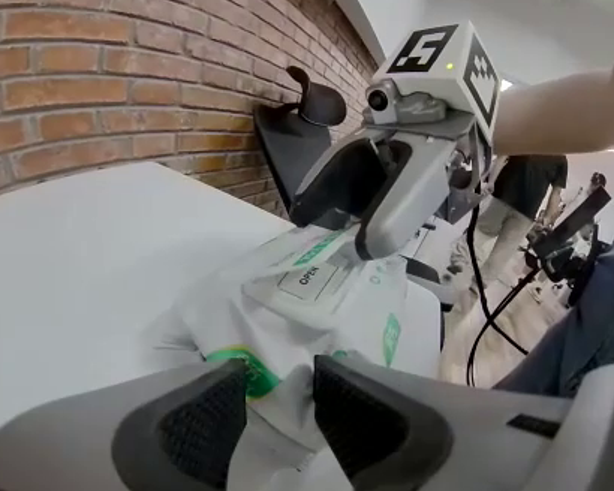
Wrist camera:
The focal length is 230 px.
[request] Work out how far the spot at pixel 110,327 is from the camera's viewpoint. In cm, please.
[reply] 12.3 centimetres
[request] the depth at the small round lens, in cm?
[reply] 16.1 centimetres
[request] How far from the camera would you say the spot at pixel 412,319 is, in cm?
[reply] 21.2 centimetres
